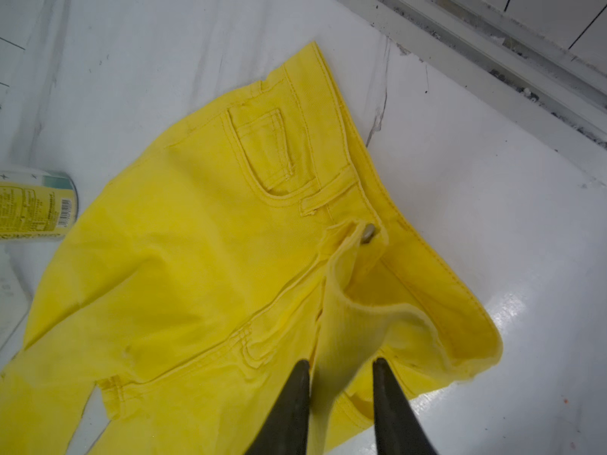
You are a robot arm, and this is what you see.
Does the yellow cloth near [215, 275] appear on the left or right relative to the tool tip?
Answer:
For the yellow cloth near [215, 275], it's left.
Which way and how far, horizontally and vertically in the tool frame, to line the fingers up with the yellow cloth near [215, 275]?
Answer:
Move 11 centimeters left and 5 centimeters down.
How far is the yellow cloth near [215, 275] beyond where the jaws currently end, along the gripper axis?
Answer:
The yellow cloth near [215, 275] is 12 centimeters ahead.
